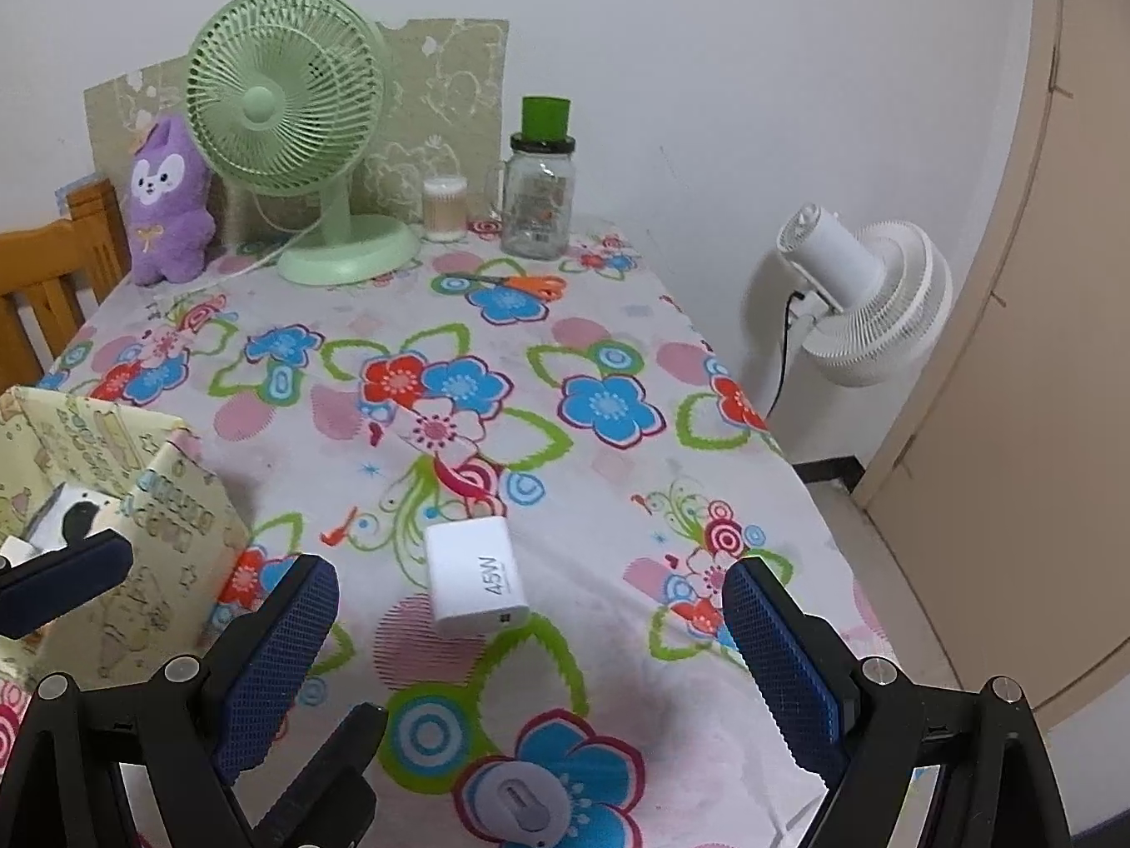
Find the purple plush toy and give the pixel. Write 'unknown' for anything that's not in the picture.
[168, 201]
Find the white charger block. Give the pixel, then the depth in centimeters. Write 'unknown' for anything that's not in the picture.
[474, 575], 24.2 cm
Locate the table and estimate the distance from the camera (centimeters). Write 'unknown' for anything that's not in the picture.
[616, 484], 32.6 cm
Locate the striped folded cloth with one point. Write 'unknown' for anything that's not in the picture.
unknown
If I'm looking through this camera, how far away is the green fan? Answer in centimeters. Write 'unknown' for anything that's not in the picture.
35.5
